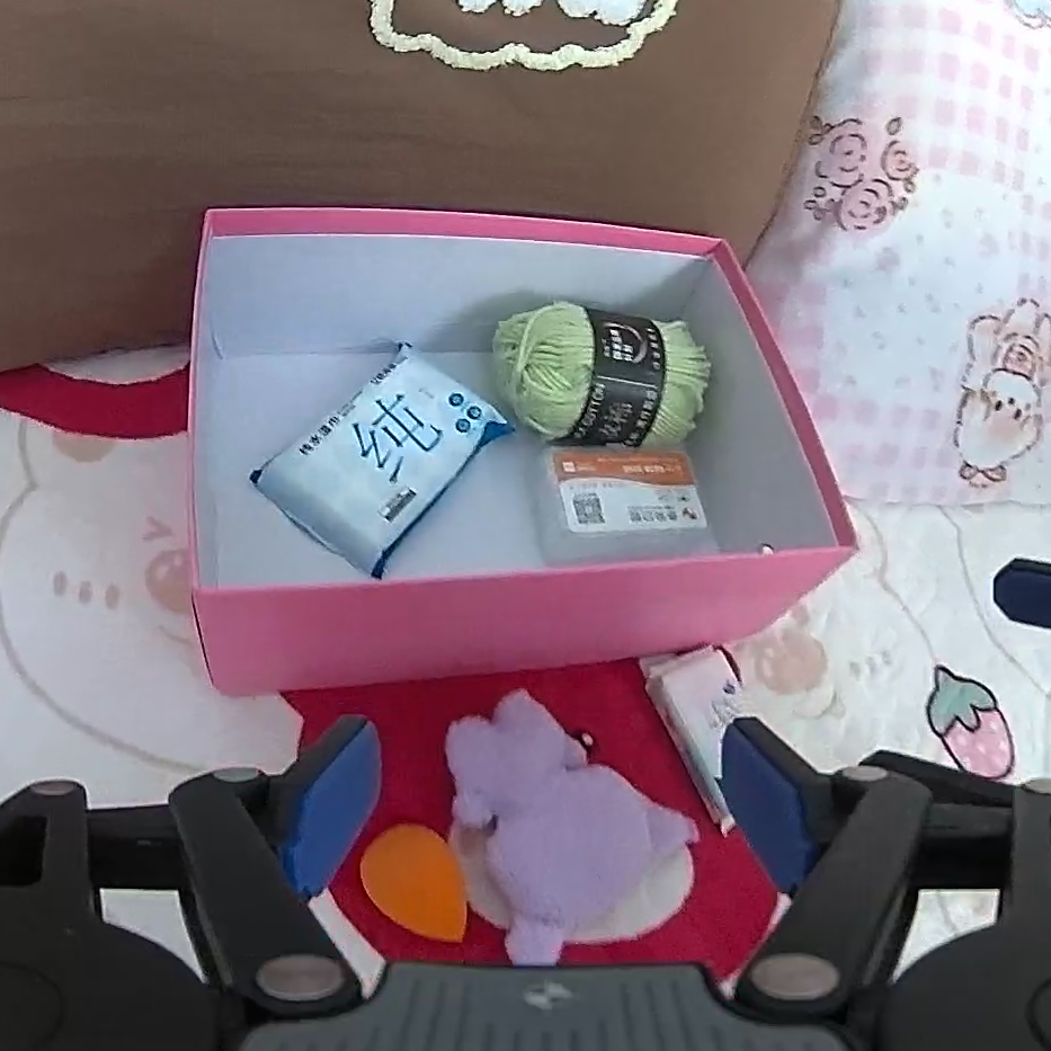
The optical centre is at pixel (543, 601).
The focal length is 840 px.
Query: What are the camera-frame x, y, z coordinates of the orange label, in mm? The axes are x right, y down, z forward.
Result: (43, -15, 436)
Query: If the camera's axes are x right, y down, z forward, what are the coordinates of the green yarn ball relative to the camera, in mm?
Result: (29, -89, 428)
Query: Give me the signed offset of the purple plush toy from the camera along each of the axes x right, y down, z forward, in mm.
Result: (5, 119, 340)
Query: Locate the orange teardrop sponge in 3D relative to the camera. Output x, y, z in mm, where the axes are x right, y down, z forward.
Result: (-52, 141, 324)
